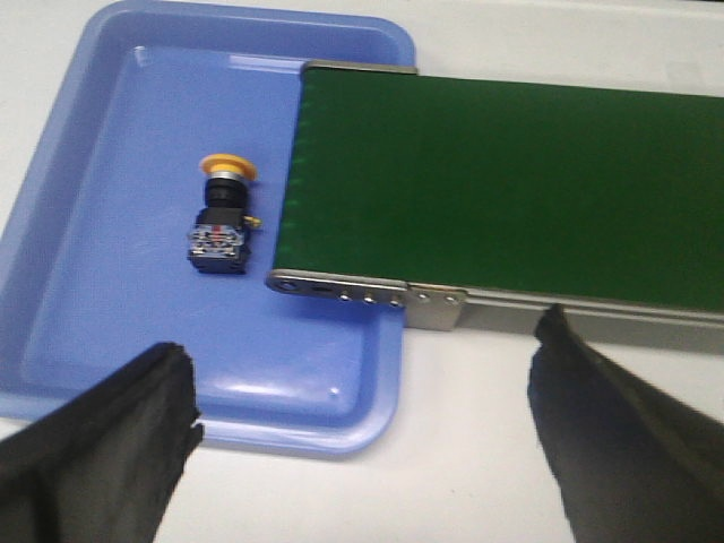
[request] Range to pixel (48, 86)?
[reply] Pixel (48, 86) sits 17.8 inches from the camera.
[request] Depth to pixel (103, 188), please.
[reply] The distance from the camera to pixel (103, 188) is 16.2 inches.
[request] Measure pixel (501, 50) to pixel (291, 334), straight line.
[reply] distance from pixel (501, 50) to pixel (291, 334) is roughly 11.9 inches
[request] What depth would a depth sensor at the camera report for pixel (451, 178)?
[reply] The distance between the lens and pixel (451, 178) is 13.4 inches.
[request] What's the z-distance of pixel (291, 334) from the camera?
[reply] Pixel (291, 334) is at a depth of 14.3 inches.
